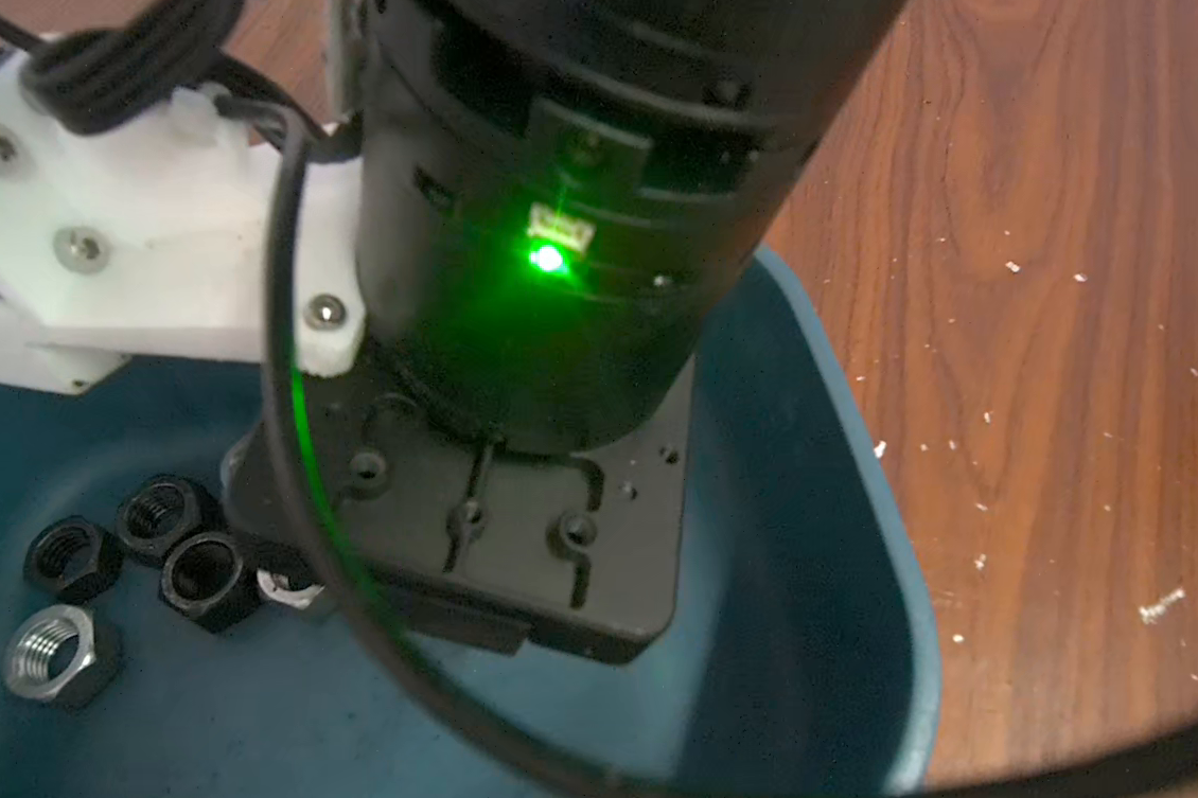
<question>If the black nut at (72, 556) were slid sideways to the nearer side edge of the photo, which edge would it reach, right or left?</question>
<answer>left</answer>
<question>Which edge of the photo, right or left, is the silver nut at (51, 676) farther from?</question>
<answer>right</answer>
